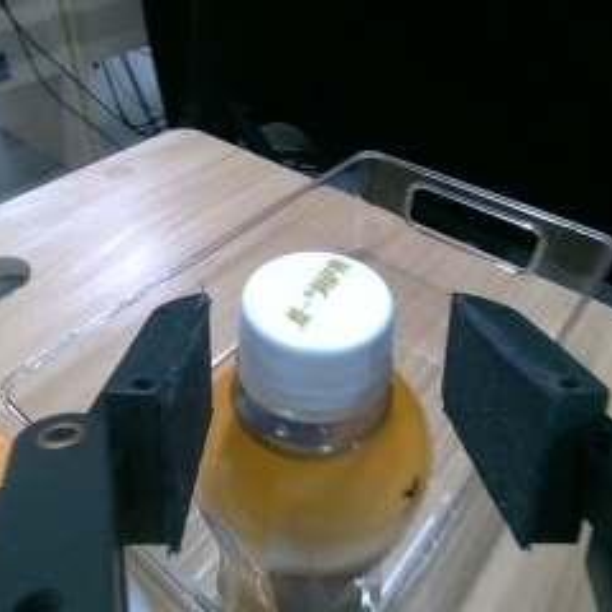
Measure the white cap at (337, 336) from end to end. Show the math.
True span ≈ 2.5 cm
Edges: (240, 336), (391, 336)
Span in pixels = 391 - 240 = 151 px
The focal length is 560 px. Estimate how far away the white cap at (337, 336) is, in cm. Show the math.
Depth = focal length * true span / span in pixels = 560 * 2.5 / 151 = 9.3 cm
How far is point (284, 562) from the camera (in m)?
0.120
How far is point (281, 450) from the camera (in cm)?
9.8
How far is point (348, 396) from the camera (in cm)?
9.3
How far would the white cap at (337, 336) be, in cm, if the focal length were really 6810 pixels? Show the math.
Depth = focal length * true span / span in pixels = 6810 * 2.5 / 151 = 112.7 cm
